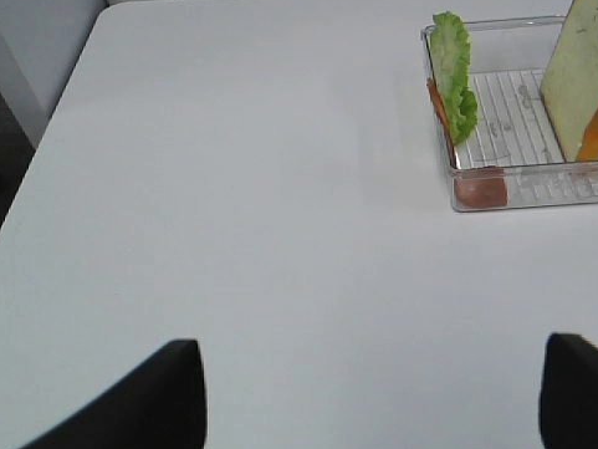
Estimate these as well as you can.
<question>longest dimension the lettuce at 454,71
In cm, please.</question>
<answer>10.6cm</answer>
